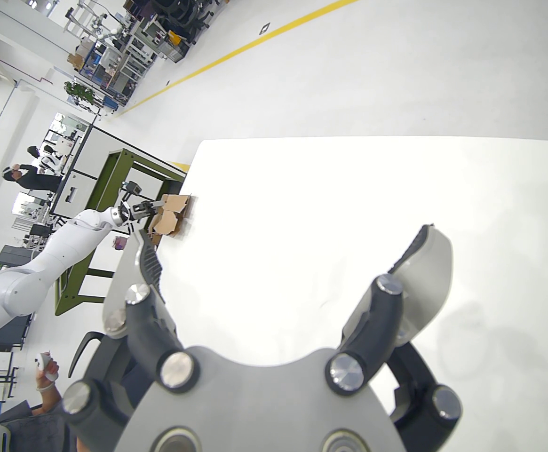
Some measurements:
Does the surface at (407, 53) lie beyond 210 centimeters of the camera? No
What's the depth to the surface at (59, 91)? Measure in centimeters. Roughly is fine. 445 centimeters
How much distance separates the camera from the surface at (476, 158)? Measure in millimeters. 279 millimeters
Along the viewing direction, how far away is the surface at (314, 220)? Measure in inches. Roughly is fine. 16 inches
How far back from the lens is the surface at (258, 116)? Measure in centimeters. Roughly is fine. 175 centimeters
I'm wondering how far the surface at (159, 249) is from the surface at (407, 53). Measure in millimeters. 1518 millimeters
